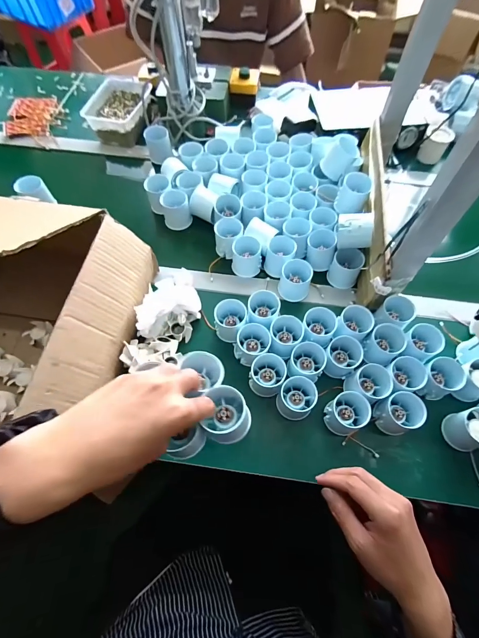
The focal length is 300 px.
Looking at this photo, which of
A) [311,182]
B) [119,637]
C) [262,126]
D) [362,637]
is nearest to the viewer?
[119,637]

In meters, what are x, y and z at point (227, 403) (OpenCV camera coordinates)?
(-0.013, 0.102, 0.336)

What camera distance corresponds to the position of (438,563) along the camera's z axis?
2.404 feet

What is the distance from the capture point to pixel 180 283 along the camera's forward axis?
0.530m

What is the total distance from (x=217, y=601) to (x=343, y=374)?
1.331 feet

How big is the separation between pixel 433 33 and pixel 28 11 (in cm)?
248.0

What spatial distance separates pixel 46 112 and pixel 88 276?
679mm

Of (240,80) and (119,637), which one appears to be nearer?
(119,637)

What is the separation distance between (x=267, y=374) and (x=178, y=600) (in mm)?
377

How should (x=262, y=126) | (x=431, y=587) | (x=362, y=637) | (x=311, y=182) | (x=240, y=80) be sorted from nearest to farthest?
(x=431, y=587) → (x=362, y=637) → (x=311, y=182) → (x=262, y=126) → (x=240, y=80)

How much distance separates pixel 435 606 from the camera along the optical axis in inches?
10.13

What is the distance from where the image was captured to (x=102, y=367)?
1.361 feet

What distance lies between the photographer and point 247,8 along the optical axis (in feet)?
3.339

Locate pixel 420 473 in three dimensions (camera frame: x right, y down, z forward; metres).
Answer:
(0.262, 0.226, 0.395)

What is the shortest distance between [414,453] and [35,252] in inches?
26.84

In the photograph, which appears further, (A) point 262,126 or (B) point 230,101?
(B) point 230,101

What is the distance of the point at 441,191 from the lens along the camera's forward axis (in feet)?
1.131

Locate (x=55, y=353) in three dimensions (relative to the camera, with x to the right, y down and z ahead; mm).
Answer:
(-229, 48, 375)

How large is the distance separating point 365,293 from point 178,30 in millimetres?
618

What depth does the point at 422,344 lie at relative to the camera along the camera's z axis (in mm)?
461

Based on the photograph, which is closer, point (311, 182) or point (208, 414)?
point (208, 414)

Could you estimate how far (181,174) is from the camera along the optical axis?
2.126 feet

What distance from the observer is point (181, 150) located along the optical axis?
706 millimetres
